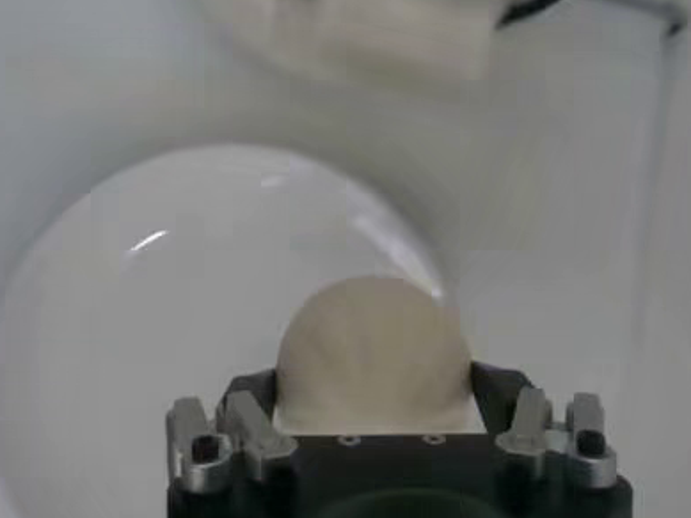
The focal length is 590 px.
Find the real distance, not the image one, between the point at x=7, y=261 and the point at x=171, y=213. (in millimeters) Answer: Best guess: 107 millimeters.
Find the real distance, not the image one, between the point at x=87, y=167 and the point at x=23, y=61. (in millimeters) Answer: Best guess: 78 millimeters.
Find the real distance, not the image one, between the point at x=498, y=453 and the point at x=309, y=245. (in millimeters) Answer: Best guess: 280 millimeters.
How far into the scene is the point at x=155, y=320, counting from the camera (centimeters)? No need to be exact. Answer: Somewhere near 40 centimeters.
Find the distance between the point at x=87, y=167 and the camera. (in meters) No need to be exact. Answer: I'd estimate 0.39 meters.
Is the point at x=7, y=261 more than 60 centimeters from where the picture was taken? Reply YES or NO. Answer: NO
